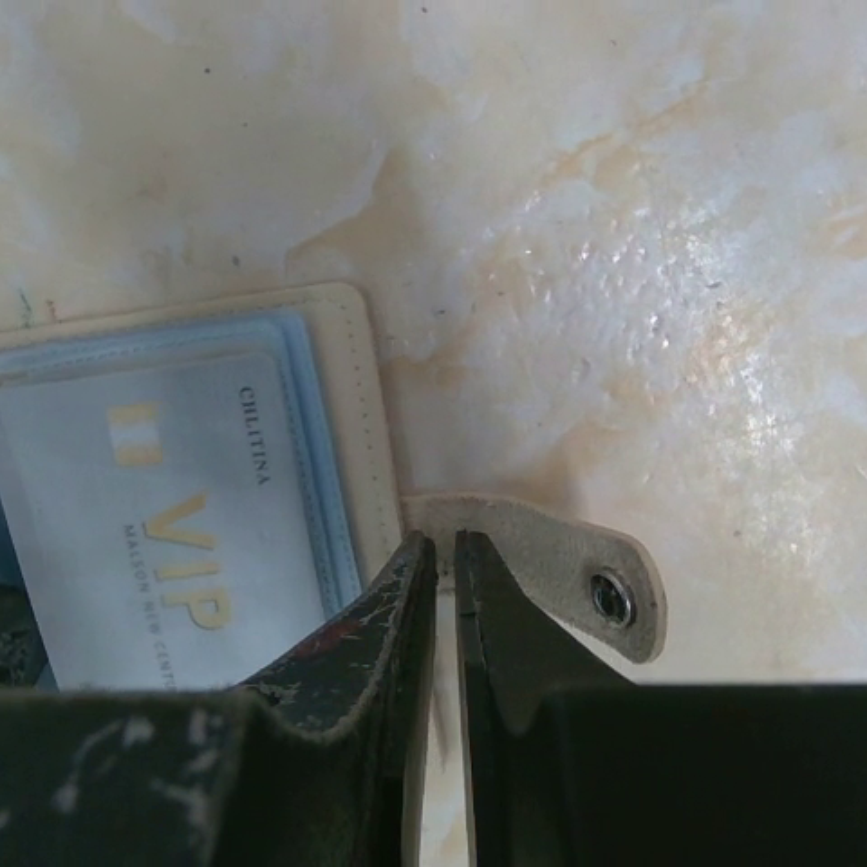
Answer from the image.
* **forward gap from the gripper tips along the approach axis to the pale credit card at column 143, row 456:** 0.011 meters
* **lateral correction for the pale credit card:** 0.057 meters left
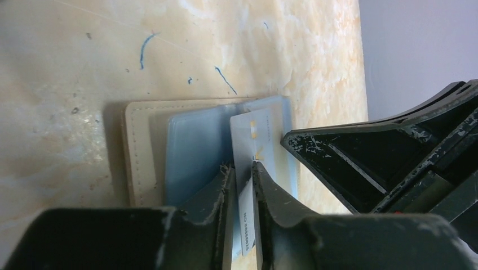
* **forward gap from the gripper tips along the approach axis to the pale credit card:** 0.025 meters
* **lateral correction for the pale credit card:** 0.006 meters right
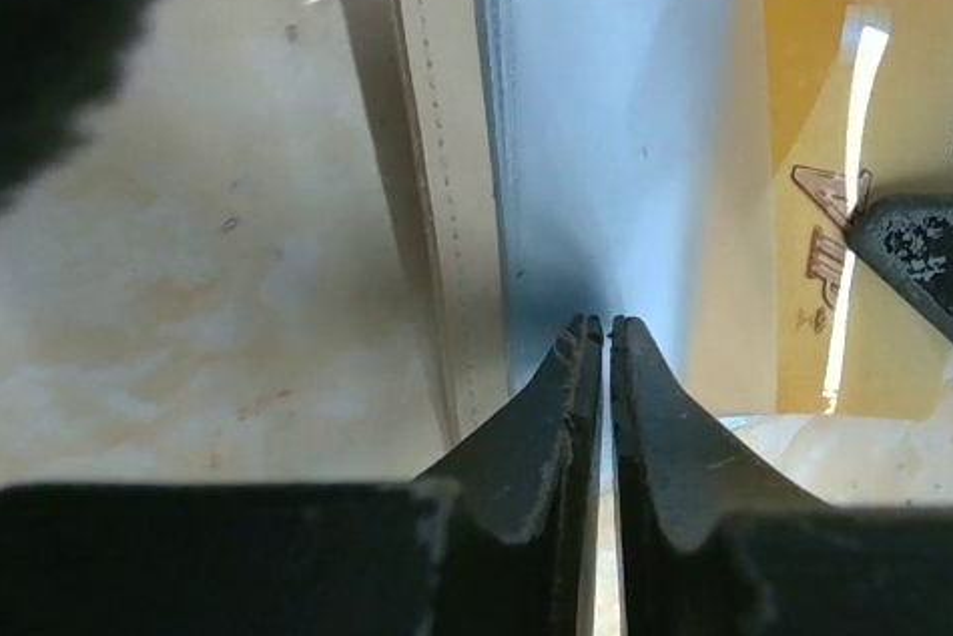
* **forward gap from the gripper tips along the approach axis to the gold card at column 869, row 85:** 0.041 meters
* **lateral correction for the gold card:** 0.048 meters right
